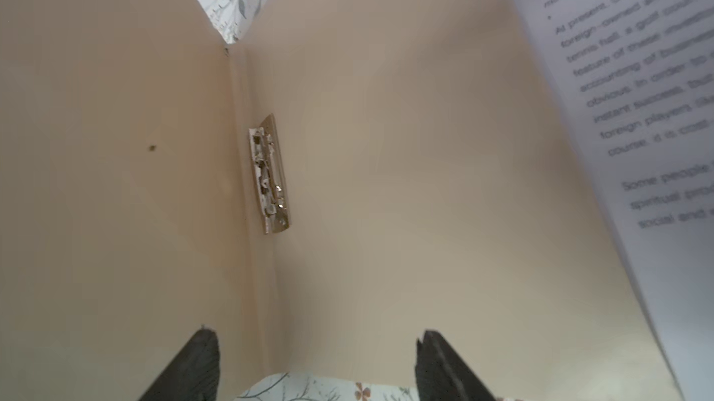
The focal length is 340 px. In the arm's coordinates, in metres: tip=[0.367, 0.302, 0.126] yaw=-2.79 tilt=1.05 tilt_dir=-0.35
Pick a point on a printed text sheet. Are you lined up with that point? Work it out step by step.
Printed text sheet: pixel (671, 76)
Where the gripper would land if lowered vertically: (490, 291)
Offset right in the picture ≈ 0.065 m
Offset up in the picture ≈ 0.079 m
Picture right, in the arm's axes = (cos(yaw), sin(yaw)) = (cos(-2.79), sin(-2.79)) = (-0.939, -0.344)
Picture up, in the arm's axes = (-sin(yaw), cos(yaw)) = (0.344, -0.939)
Move = offset right × picture right + offset up × picture up = 0.065 × (-0.939, -0.344) + 0.079 × (0.344, -0.939) = (-0.034, -0.097) m
New position = tip + move = (0.367, 0.302) + (-0.034, -0.097) = (0.333, 0.205) m
Distance to move = √((-0.034)² + (-0.097)²) = 0.103 m
Lined up (within 0.02 m)? 0.103 ≥ 0.02, so no
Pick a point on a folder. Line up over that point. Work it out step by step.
Folder: pixel (412, 178)
Where the gripper would land if lowered vertically: (490, 291)
Offset right in the picture ≈ -0.040 m
Offset up in the picture ≈ 0.052 m
Picture right, in the arm's axes = (cos(yaw), sin(yaw)) = (cos(-2.79), sin(-2.79)) = (-0.939, -0.344)
Picture up, in the arm's axes = (-sin(yaw), cos(yaw)) = (0.344, -0.939)
Move = offset right × picture right + offset up × picture up = -0.040 × (-0.939, -0.344) + 0.052 × (0.344, -0.939) = (0.055, -0.035) m
New position = tip + move = (0.367, 0.302) + (0.055, -0.035) = (0.422, 0.267) m
Distance to move = √(0.055² + (-0.035)²) = 0.065 m
Lined up to begin with (within 0.02 m)? 0.065 ≥ 0.02, so no
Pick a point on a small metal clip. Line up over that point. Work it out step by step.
Small metal clip: pixel (269, 173)
Where the gripper would land if lowered vertically: (490, 291)
Offset right in the picture ≈ -0.183 m
Offset up in the picture ≈ 0.064 m
Picture right, in the arm's axes = (cos(yaw), sin(yaw)) = (cos(-2.79), sin(-2.79)) = (-0.939, -0.344)
Picture up, in the arm's axes = (-sin(yaw), cos(yaw)) = (0.344, -0.939)
Move = offset right × picture right + offset up × picture up = -0.183 × (-0.939, -0.344) + 0.064 × (0.344, -0.939) = (0.194, 0.003) m
New position = tip + move = (0.367, 0.302) + (0.194, 0.003) = (0.561, 0.305) m
Distance to move = √(0.194² + 0.003²) = 0.194 m
Lined up to begin with (within 0.02 m)? 0.194 ≥ 0.02, so no
